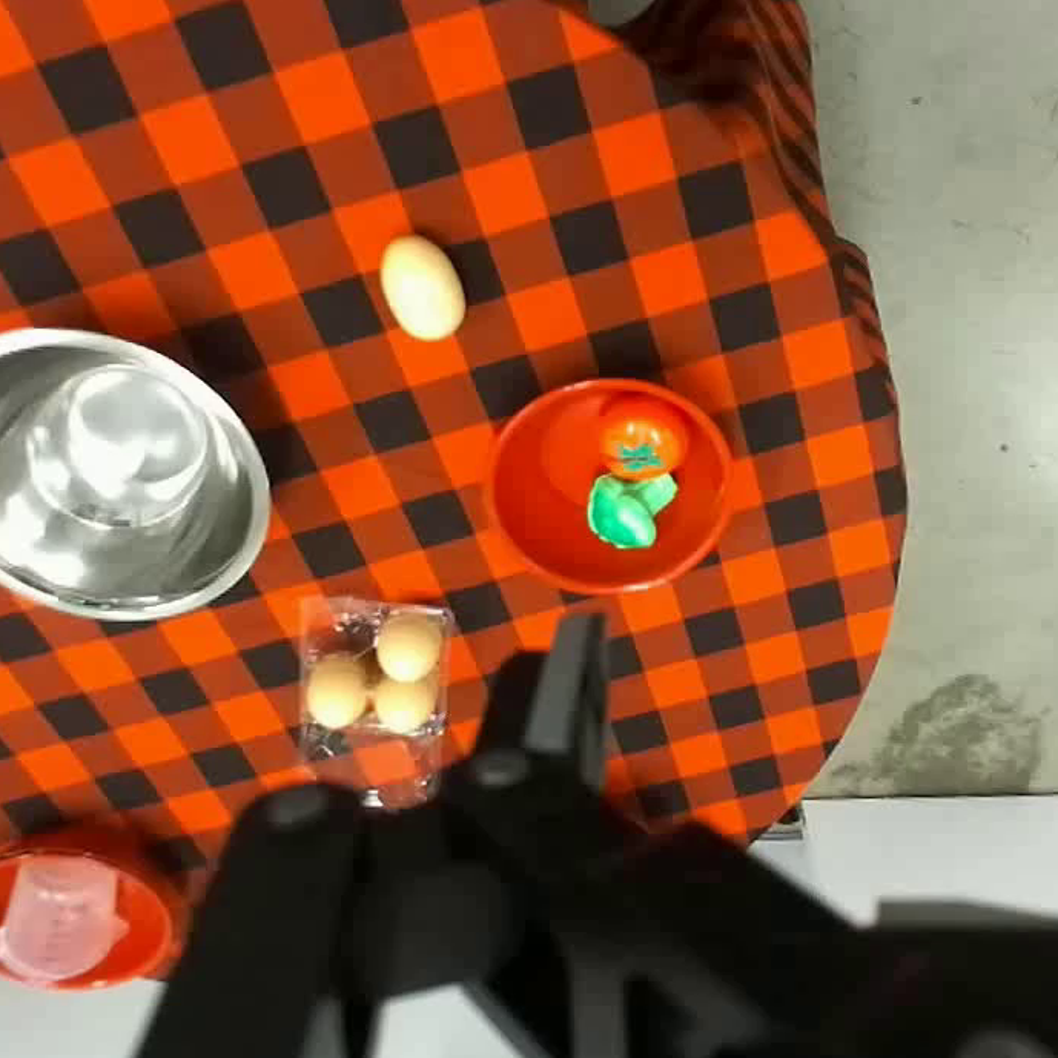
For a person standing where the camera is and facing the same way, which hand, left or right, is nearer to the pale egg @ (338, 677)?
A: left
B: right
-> A
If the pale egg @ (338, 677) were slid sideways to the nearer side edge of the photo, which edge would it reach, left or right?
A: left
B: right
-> A
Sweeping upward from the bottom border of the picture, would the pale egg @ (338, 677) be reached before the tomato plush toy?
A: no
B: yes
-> B
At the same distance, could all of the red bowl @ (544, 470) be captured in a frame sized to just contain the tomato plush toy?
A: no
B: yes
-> A
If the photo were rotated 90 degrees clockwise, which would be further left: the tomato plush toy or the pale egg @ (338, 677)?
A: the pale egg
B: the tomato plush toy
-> A
